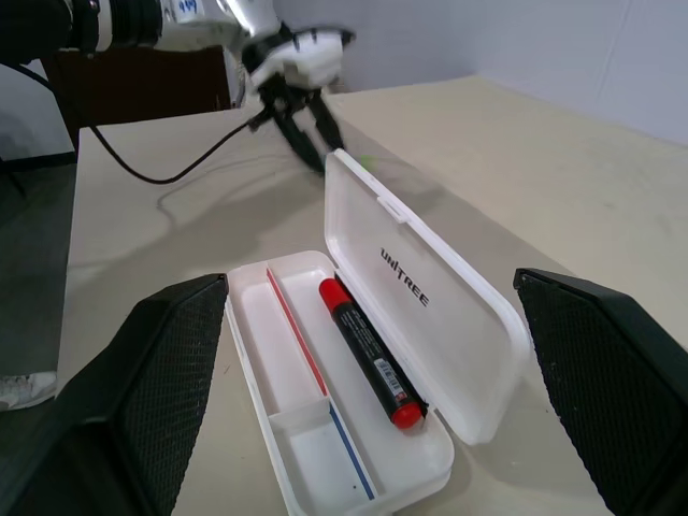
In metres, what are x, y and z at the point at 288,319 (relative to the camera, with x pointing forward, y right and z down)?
(0.300, -0.033, 0.043)

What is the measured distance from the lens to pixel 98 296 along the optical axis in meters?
0.33

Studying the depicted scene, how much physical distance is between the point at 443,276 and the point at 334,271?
123 mm

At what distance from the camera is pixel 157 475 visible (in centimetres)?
6.4

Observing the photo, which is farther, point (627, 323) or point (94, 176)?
point (94, 176)

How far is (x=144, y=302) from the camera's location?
0.07 meters

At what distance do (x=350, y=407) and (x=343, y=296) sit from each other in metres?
0.08

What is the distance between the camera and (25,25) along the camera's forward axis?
0.28 m

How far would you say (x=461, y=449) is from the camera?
0.23m

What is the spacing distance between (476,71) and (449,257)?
83.7 cm

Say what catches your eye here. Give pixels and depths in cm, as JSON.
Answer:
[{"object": "red marker", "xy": [371, 353], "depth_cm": 25.2}]

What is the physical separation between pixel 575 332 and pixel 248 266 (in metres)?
0.28

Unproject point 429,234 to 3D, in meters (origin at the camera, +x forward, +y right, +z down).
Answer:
(0.219, 0.048, -0.012)

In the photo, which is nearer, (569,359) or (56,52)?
(569,359)

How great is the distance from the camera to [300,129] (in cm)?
40.6

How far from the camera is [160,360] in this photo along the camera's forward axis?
0.07 metres

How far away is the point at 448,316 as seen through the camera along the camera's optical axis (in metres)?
0.22

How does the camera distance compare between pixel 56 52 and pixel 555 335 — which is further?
pixel 56 52
